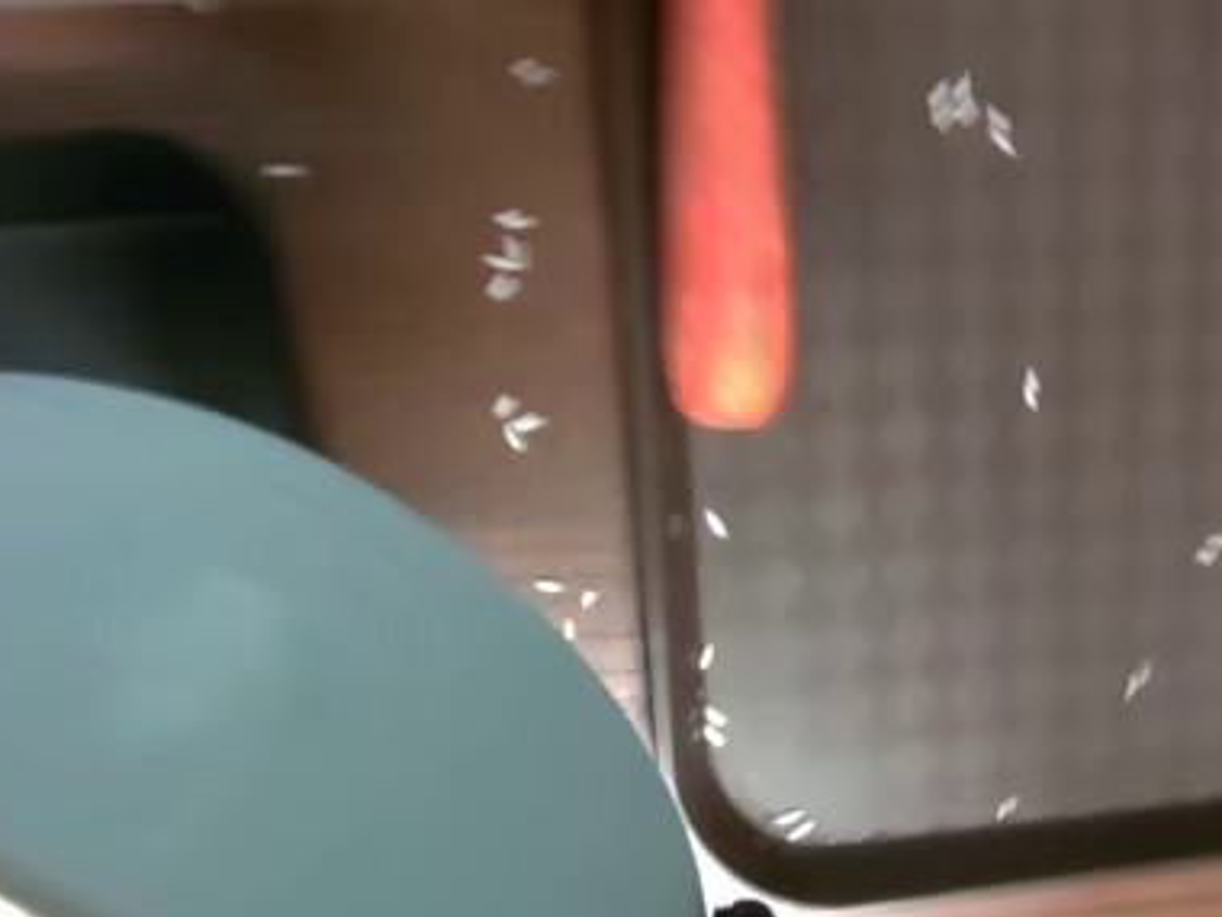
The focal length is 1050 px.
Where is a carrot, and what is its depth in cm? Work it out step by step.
Location: (721, 127)
Edge pixels: (659, 217), (781, 213)
Size in pixels = √((781 − 659)² + (217 − 213)²) = 122 px
Actual size ≈ 2.7 cm
Depth = focal length × actual size / size in pixels = 1050 × 2.7 / 122 = 23.2 cm
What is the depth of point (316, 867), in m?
0.06
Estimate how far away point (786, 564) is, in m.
0.27
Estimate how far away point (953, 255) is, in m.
0.26
